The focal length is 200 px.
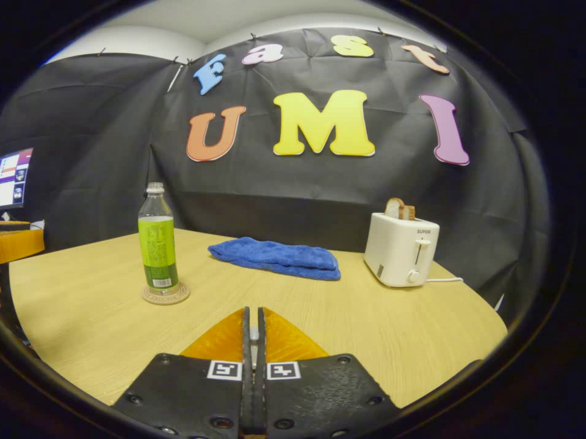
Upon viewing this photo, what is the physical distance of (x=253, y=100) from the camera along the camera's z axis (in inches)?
26.78

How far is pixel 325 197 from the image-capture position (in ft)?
2.08

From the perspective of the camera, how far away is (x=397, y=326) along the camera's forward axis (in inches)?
9.25

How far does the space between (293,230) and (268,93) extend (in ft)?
2.14

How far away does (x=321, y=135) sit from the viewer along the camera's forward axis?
0.62m

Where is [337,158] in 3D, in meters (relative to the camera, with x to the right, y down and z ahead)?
(0.155, -0.231, 0.613)

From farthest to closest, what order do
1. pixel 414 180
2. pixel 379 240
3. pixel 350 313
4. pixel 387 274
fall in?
pixel 414 180 > pixel 379 240 > pixel 387 274 > pixel 350 313

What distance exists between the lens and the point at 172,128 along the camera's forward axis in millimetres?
763

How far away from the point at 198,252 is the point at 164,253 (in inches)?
11.16

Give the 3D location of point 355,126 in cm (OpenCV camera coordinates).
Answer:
(23.1, -35.8, 57.3)

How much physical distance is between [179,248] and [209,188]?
326mm

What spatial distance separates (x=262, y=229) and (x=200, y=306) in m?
0.46

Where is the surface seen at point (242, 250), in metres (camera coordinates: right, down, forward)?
(-0.142, 0.102, 0.533)

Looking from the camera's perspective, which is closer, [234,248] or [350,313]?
[350,313]

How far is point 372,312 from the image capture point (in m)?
0.29

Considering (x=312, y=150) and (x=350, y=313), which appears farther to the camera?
(x=312, y=150)

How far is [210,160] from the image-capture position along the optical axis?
0.73 metres

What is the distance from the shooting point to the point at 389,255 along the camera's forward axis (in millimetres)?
391

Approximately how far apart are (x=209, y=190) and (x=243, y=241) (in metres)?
0.31

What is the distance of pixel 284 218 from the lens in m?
0.68

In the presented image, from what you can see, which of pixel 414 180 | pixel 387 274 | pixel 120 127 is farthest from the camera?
pixel 120 127

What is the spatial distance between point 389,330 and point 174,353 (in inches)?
11.95

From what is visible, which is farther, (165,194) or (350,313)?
(165,194)
